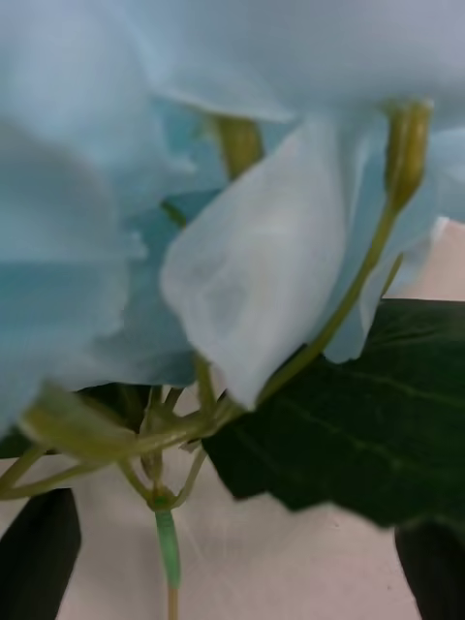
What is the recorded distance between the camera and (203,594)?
0.120 meters

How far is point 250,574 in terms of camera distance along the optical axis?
4.70 inches

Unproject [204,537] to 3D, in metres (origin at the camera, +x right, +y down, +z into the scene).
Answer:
(-0.007, 0.069, 0.116)

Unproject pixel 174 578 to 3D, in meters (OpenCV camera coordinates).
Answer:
(-0.016, 0.084, 0.117)

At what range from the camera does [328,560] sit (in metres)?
0.121

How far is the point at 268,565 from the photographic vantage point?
4.70 inches

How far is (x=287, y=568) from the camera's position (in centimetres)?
12.0

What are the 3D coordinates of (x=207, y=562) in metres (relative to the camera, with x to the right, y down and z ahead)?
(-0.006, 0.078, 0.118)

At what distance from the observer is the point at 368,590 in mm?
123

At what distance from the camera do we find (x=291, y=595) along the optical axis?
0.400 ft

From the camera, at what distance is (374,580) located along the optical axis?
0.402 ft

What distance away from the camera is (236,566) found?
11.9 cm
